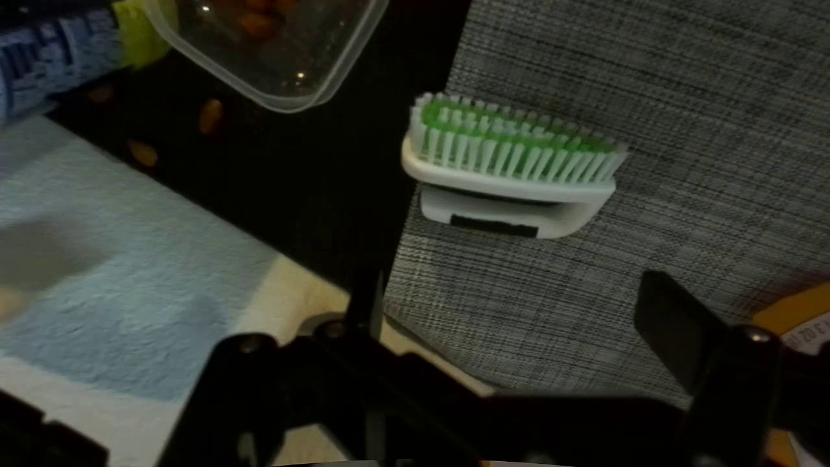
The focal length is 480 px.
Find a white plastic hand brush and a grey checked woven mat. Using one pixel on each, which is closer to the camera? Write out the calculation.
White plastic hand brush: at (512, 163), depth: about 21.6 cm
Grey checked woven mat: at (700, 149), depth: about 23.7 cm
Comparison: 21.6 < 23.7
Closer to the camera: white plastic hand brush
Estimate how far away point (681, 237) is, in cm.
26.5
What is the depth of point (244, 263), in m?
0.314
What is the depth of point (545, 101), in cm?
23.4
